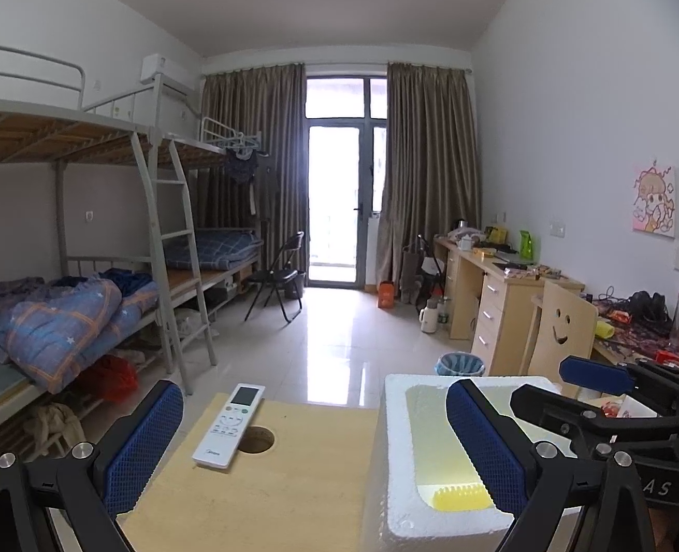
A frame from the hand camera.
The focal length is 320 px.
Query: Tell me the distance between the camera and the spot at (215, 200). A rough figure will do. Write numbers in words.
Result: three hundred fifty-nine centimetres
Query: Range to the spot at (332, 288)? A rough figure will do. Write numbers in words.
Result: three hundred seventy-eight centimetres
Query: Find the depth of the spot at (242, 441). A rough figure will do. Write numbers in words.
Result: thirty-eight centimetres
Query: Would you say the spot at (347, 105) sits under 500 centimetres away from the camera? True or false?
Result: true
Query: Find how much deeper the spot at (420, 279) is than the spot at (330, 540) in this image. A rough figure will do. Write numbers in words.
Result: two hundred eighty-seven centimetres
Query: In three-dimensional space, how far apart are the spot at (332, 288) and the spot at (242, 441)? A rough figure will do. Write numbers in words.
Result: three hundred forty centimetres
